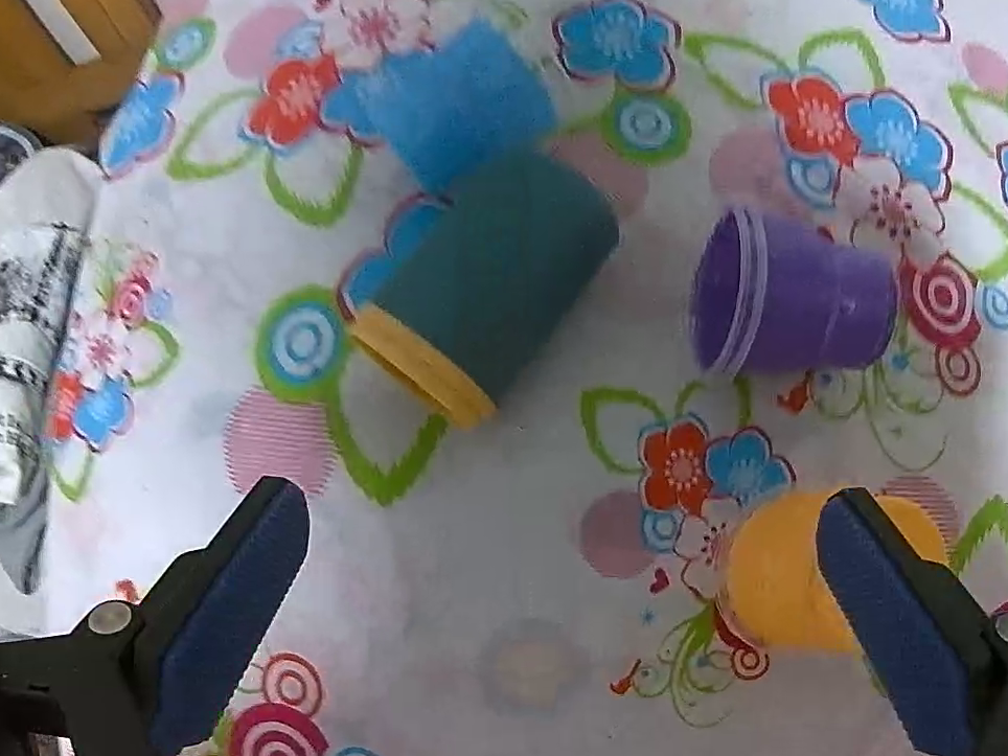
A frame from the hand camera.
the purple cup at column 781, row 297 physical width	2 inches
